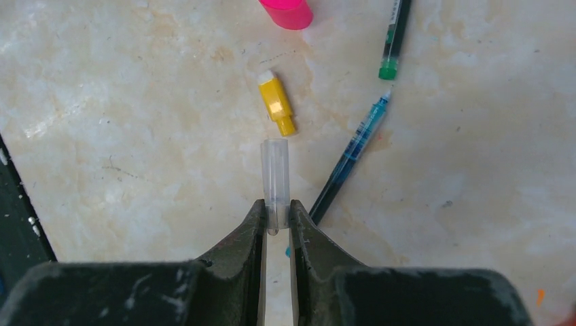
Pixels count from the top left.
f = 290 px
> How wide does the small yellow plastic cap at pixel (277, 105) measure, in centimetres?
Around 1.4 centimetres, I'd say.
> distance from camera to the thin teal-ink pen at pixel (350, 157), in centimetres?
I'd estimate 17.6 centimetres.
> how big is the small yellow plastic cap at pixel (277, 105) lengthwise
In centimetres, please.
That's around 4.1 centimetres.
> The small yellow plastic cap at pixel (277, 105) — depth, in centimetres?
Estimated at 17.8 centimetres.
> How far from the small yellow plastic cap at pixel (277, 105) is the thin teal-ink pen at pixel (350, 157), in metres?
It's about 0.054 metres.
